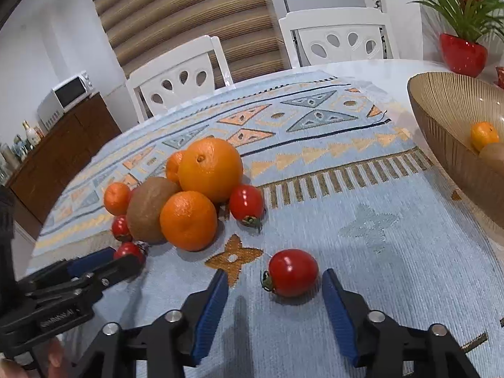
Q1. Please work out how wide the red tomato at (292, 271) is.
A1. About 0.028 m across.

